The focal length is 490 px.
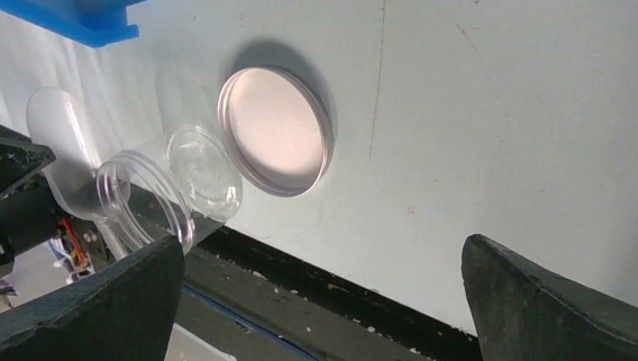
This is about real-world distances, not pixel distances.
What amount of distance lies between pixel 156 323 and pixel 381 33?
17.8 cm

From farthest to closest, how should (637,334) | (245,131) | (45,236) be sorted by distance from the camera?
(45,236) > (245,131) > (637,334)

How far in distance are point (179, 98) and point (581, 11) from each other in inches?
10.45

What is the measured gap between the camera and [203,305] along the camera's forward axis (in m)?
0.45

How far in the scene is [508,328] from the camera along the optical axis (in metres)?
0.11

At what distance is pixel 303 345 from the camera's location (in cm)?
38.8

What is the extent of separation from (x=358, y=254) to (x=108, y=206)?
0.19 m

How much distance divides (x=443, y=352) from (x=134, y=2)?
11.97 inches

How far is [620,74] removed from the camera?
7.53 inches

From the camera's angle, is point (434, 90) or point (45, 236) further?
point (45, 236)

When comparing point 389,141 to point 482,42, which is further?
point 389,141

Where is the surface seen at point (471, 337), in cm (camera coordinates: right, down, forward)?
(9.5, 9.8, 29.8)

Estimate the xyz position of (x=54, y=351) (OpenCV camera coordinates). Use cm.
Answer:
(-4.4, 2.8, 8.0)

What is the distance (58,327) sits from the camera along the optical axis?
3.22 inches

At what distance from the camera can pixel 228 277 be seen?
0.41 meters

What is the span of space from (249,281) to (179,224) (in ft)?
0.26

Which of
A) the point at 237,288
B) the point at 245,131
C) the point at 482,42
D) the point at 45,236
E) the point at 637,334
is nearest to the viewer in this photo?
the point at 637,334

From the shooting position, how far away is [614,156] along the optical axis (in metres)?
0.20

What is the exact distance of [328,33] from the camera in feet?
0.85

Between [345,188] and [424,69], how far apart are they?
3.65 inches

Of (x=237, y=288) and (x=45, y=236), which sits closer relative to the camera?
(x=237, y=288)

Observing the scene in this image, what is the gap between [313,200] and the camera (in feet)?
1.05

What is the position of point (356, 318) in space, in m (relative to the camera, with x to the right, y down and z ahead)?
(0.027, 0.098, 0.342)
